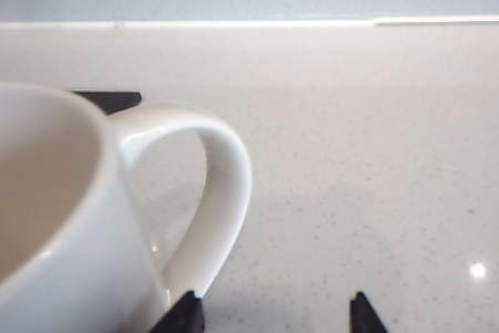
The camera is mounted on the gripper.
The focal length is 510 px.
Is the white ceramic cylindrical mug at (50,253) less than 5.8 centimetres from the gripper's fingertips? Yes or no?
yes
